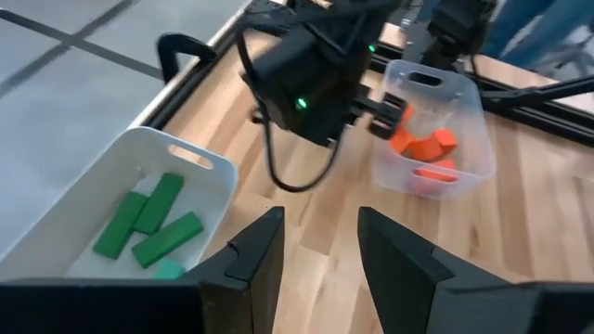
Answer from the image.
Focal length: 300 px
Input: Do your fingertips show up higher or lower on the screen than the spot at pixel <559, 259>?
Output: In the picture, the fingertips appear higher than the spot at pixel <559, 259>.
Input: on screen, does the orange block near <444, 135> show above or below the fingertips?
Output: The orange block near <444, 135> appears above the fingertips in the shot.
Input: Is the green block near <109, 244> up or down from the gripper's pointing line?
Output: It's down.
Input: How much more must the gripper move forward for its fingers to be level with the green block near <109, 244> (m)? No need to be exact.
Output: Looks like 0.18 meters.
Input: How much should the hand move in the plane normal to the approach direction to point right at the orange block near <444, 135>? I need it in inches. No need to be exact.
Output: Shift 8 inches right and 2 inches down.
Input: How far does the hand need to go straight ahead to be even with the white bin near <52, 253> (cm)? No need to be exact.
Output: About 14 centimeters along the axis.
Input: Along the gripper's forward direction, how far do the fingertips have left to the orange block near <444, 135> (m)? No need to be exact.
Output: That'd be 0.36 meters.
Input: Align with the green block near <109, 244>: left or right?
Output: left
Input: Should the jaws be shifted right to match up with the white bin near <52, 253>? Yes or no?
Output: No.
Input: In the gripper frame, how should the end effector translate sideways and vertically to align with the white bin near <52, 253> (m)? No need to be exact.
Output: It's 0.25 meters left and 0.12 meters down.
